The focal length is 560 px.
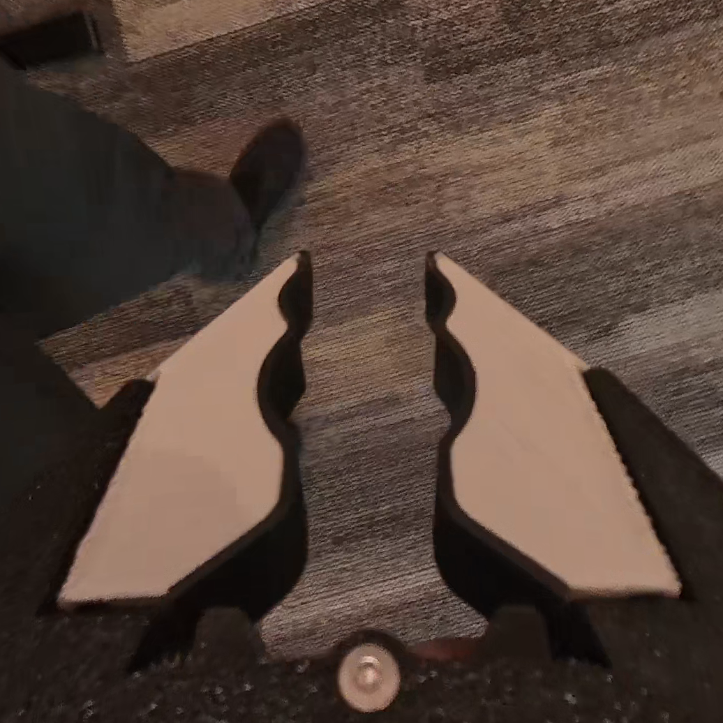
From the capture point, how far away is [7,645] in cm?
6.1

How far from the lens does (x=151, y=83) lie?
98.6 centimetres

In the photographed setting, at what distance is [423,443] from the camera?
3.257ft

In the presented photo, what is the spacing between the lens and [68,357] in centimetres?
102.1

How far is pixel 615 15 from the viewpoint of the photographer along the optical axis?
92.9cm

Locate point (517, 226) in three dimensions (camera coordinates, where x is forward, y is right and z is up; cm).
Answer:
(96.2, 27.4, 24.4)

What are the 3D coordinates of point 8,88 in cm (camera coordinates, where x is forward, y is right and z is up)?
(35.9, -23.1, 18.1)

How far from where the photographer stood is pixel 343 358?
0.99 meters

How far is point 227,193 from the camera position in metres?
0.77

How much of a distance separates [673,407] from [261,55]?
0.95 m

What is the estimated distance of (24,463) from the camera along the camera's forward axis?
0.32 meters

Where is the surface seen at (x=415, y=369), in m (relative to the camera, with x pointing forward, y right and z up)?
(0.987, 0.095, -0.006)

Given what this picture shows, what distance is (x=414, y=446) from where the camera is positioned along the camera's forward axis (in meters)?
0.99
